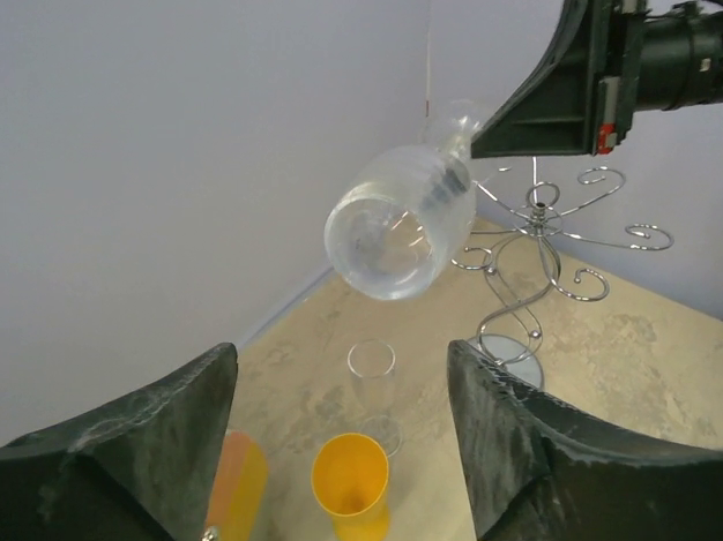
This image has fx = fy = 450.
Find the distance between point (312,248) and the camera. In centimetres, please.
86.6 cm.

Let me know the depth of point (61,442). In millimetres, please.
The camera is 72 mm from point (61,442).

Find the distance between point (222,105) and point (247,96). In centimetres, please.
Close to 4.2 cm.

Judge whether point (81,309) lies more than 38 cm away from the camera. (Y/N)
Y

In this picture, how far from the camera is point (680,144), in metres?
It's roughly 0.685 m from the lens.

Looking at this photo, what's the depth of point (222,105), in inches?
It's about 23.6 in away.

